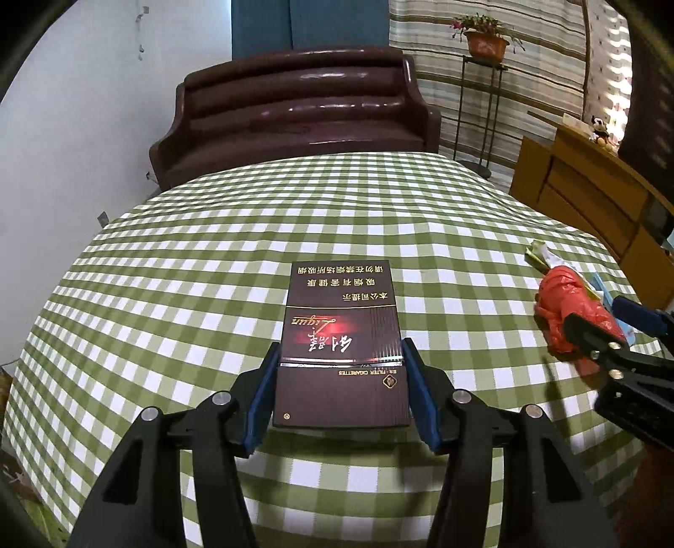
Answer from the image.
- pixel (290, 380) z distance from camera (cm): 10
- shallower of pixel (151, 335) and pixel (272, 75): pixel (151, 335)
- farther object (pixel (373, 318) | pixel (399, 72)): pixel (399, 72)
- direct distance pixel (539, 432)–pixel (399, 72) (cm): 216
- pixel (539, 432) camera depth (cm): 5
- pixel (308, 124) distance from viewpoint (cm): 155
